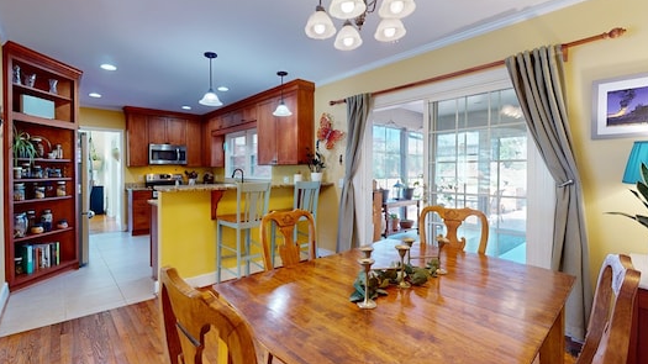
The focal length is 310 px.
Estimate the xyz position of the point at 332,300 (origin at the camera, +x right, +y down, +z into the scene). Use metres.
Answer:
(0.02, 0.45, 1.20)

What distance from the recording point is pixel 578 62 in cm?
234

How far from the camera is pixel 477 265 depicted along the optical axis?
1683 mm

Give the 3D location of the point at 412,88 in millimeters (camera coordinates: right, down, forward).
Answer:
(892, -971, 3262)

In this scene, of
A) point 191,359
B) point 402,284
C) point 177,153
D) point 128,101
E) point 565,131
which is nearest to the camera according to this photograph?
point 191,359

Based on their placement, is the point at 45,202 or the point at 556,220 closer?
the point at 556,220

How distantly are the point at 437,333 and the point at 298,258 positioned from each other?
948 millimetres

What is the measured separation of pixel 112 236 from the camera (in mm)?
5389

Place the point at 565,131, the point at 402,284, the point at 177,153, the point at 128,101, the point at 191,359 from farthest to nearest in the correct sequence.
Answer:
the point at 177,153
the point at 128,101
the point at 565,131
the point at 402,284
the point at 191,359

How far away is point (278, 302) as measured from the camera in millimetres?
1150

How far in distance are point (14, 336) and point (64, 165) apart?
2240mm

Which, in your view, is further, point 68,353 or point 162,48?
point 162,48

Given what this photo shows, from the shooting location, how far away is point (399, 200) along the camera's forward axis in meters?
6.14

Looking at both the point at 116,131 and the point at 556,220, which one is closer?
the point at 556,220

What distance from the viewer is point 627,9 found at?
7.13ft

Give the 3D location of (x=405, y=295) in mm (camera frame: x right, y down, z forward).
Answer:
(315, 450, 1282)

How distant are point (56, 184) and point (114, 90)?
167 centimetres

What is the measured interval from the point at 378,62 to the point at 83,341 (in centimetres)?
371

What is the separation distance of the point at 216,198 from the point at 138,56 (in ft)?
5.72

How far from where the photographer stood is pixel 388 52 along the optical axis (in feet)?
10.7

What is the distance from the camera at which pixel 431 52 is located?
10.2ft

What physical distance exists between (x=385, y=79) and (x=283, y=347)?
3188mm

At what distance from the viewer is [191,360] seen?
0.70 meters
